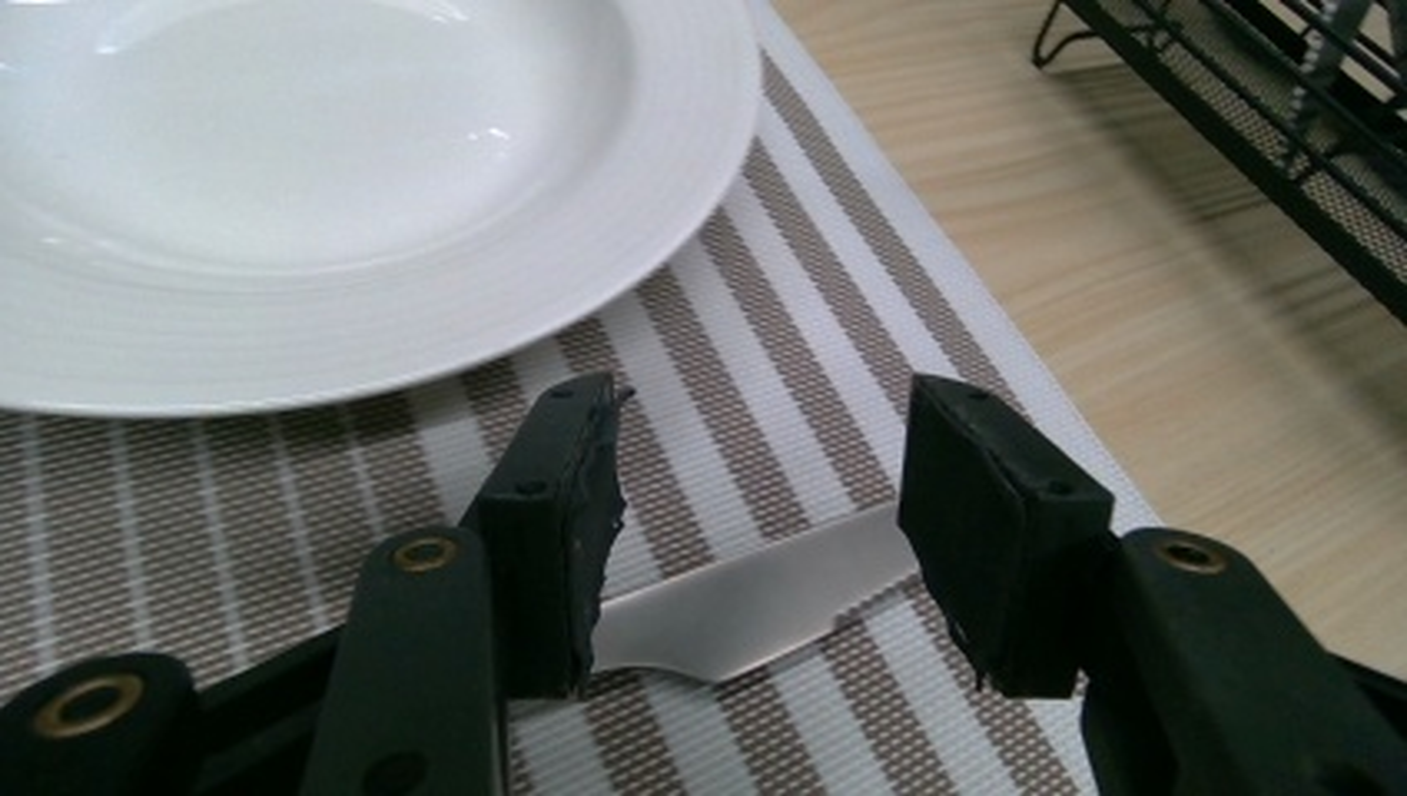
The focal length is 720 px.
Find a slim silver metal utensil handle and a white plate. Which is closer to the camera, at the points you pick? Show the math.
Slim silver metal utensil handle: at (731, 615), depth ≈ 13.8 cm
White plate: at (333, 190), depth ≈ 16.6 cm
Depths: 13.8 < 16.6
Closer to the camera: slim silver metal utensil handle
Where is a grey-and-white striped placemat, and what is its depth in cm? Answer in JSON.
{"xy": [194, 529], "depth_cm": 12.7}
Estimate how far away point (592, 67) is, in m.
0.185
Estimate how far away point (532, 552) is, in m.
0.073
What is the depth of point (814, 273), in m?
0.189
